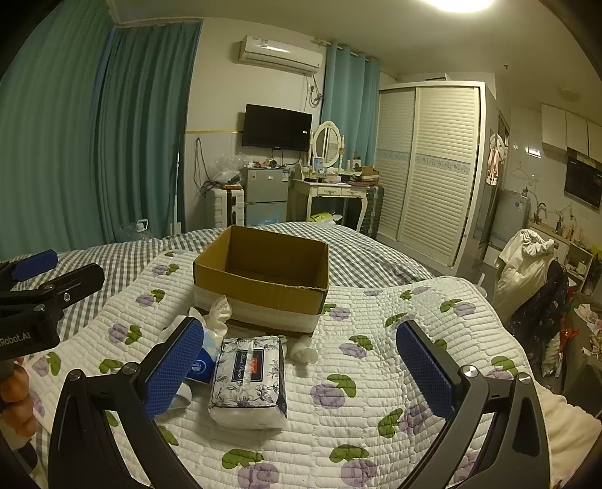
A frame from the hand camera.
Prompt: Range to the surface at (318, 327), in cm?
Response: 42

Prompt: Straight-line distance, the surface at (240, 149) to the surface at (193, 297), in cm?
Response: 198

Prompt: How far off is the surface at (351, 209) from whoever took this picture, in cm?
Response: 262

